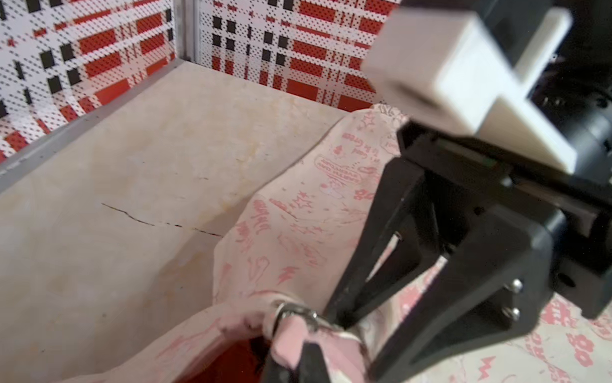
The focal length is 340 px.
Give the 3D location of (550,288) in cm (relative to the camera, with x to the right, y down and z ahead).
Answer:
(10.1, 3.7, 14.8)

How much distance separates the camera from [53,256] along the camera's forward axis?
12.32 inches

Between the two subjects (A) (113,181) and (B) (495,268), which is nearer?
(B) (495,268)

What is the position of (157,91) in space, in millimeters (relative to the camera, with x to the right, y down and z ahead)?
(-247, -156, 544)

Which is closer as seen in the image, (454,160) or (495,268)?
(495,268)

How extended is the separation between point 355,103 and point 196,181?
0.398 metres

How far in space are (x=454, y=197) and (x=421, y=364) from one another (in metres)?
0.068

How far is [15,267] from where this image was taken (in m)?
0.299

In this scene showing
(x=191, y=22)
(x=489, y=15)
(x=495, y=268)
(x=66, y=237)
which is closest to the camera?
(x=489, y=15)

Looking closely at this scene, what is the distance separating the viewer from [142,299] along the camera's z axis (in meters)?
0.302

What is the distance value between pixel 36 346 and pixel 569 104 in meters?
0.376

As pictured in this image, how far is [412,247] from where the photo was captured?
7.30 inches

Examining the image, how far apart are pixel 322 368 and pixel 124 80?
0.611 metres

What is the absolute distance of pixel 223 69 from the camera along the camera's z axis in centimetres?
71.5

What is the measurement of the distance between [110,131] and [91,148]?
0.125ft

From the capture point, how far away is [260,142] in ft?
1.655

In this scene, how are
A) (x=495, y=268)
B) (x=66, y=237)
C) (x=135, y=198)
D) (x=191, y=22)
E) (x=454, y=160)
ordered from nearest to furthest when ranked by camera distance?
(x=495, y=268) → (x=454, y=160) → (x=66, y=237) → (x=135, y=198) → (x=191, y=22)

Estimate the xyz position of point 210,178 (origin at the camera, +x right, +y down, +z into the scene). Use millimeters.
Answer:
(-123, -17, 431)

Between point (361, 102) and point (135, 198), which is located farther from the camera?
point (361, 102)

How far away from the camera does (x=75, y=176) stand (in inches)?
15.19

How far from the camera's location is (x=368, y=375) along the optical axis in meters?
0.140

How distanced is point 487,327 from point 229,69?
683 mm

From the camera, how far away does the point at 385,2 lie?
575mm
